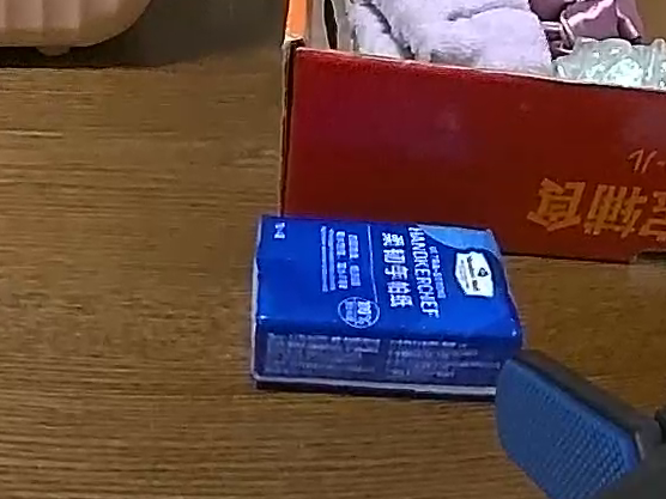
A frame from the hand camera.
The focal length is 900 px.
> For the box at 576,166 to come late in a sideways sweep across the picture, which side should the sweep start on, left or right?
Left
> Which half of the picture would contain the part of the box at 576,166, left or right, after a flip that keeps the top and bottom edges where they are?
Left
